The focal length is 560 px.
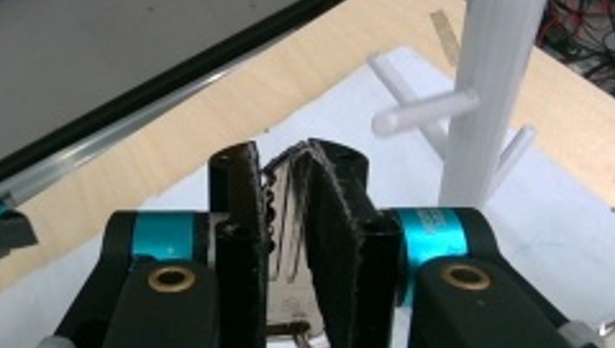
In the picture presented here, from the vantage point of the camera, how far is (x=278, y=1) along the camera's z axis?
1.48 m

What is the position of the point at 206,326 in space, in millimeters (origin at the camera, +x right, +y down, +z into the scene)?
(-11, 17, 60)

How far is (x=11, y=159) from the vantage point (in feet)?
4.21

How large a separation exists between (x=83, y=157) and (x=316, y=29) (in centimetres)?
94.5

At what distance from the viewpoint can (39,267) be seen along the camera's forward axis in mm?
416

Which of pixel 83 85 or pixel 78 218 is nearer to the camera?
pixel 78 218

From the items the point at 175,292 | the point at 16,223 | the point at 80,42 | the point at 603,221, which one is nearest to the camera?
the point at 175,292

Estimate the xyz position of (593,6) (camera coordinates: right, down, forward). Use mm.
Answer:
(615, -367, 1311)

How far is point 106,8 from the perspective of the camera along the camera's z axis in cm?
156.1

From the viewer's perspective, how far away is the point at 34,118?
137.3 cm

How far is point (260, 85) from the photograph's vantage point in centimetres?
49.0

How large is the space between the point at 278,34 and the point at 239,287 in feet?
4.56

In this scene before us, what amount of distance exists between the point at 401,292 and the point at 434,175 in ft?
1.06

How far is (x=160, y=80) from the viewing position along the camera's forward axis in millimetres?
1350

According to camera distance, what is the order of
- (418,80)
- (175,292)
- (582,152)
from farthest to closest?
(418,80) → (582,152) → (175,292)

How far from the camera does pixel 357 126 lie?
428 mm

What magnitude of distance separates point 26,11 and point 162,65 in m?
0.57

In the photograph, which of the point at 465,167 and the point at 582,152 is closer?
the point at 465,167

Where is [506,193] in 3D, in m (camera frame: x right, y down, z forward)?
(0.127, 0.012, 0.384)

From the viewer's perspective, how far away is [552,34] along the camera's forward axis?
4.108 ft

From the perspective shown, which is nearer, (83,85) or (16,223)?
(16,223)

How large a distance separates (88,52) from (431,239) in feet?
5.14

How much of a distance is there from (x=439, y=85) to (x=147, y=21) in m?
1.26
